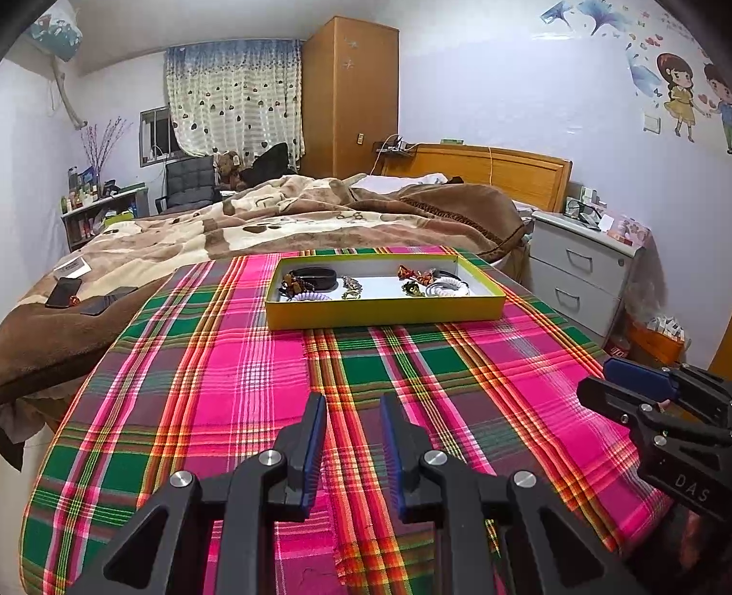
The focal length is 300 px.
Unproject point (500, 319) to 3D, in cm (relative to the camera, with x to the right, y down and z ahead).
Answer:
(17.2, 2.5, 35.1)

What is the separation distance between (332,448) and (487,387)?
5.78 inches

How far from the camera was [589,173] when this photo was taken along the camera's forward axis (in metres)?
1.002

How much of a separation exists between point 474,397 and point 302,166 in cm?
282.4

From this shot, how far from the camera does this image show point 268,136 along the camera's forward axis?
2407 millimetres

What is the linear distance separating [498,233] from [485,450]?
36.20 inches

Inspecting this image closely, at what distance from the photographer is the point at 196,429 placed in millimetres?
179

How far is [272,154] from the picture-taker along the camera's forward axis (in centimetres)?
243.2

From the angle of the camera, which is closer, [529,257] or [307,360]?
[307,360]

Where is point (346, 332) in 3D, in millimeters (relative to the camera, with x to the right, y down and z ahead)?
(-20, 37, 311)

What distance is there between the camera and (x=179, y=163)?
2.014 meters

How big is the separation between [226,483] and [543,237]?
1108mm

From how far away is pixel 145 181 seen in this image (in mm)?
1959

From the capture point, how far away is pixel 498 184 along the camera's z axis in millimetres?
1391

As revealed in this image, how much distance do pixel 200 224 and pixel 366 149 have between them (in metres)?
1.542

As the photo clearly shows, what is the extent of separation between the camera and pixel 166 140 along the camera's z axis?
194.5cm

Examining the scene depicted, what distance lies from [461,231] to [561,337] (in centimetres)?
70.6

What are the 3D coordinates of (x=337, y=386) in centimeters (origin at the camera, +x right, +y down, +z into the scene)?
(-2.3, 7.3, 23.8)

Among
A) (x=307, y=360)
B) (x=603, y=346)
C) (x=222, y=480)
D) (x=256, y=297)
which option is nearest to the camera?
(x=222, y=480)

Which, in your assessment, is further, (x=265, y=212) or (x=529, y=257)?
(x=265, y=212)

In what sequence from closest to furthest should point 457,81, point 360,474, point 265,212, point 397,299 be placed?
1. point 360,474
2. point 397,299
3. point 265,212
4. point 457,81

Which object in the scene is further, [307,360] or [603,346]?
[603,346]

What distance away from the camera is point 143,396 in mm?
198
